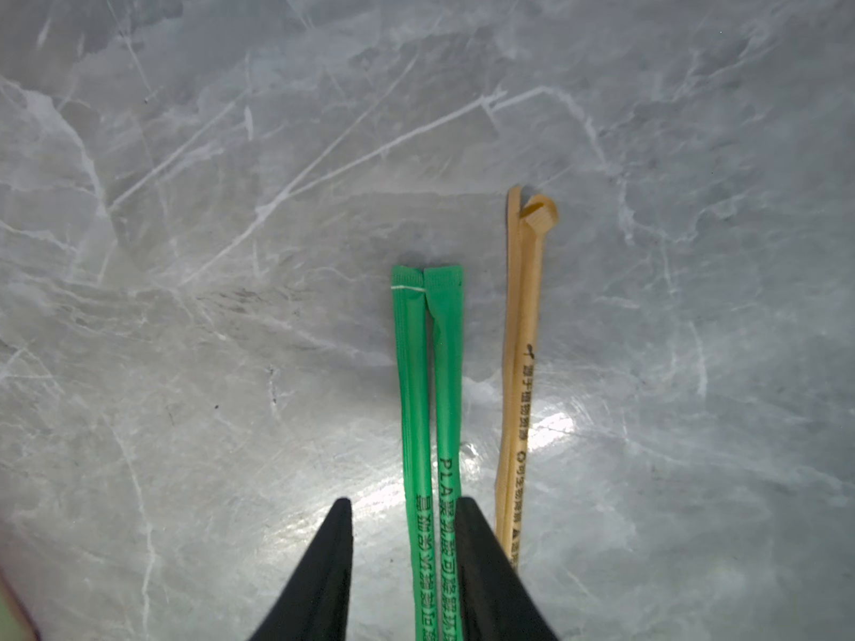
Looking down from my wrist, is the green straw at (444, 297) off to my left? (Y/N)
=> N.
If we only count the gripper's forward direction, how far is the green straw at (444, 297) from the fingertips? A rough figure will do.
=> Still 6 cm.
